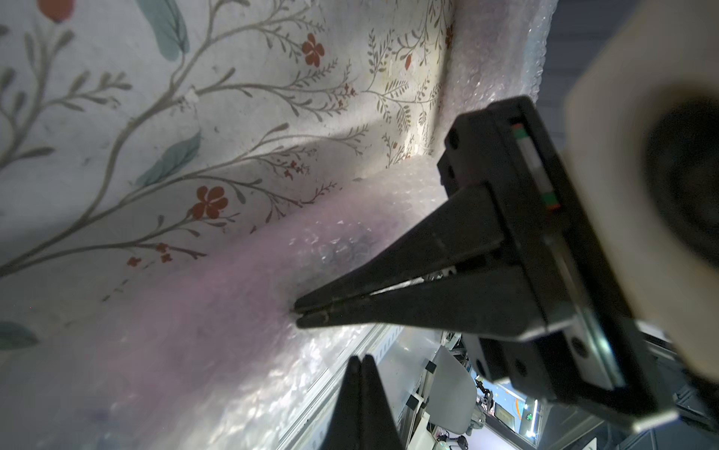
[INFO] depth to the point at (264, 161): 5.0 inches.
[INFO] the point at (386, 277) distance to camera: 3.7 inches.
[INFO] depth of the point at (78, 145): 3.0 inches.
[INFO] the point at (254, 63) depth: 4.3 inches.
[INFO] straight-line distance the point at (264, 161) to the point at (296, 27): 2.4 inches.
[INFO] the point at (84, 140) distance from viewpoint: 3.0 inches.
